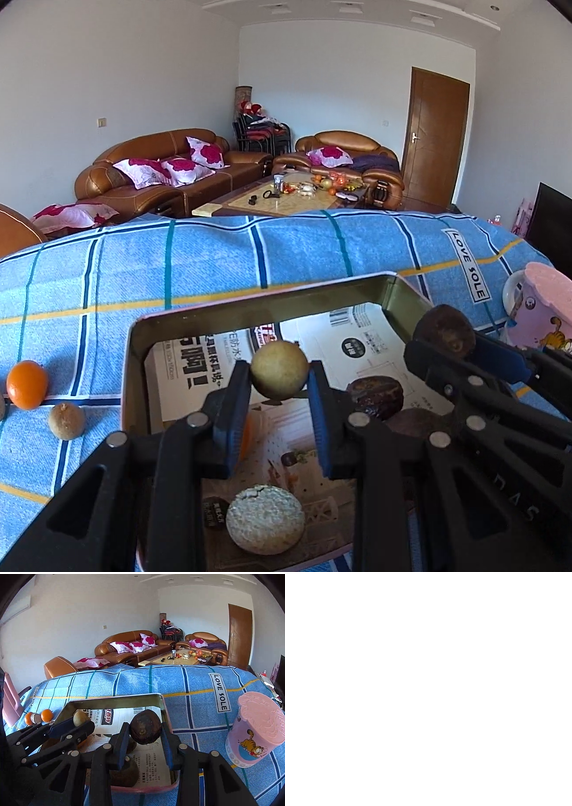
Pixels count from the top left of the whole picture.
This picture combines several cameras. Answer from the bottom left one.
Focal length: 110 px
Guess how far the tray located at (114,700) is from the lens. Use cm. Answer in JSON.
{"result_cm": 20.7}
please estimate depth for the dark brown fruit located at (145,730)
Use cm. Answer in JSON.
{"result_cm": 10.6}
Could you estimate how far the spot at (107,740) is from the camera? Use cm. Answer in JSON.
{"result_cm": 17.3}
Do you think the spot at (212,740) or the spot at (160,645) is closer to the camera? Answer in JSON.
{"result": "spot at (212,740)"}
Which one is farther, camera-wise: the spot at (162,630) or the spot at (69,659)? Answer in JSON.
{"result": "spot at (162,630)"}
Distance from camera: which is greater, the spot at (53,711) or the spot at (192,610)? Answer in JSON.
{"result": "spot at (192,610)"}
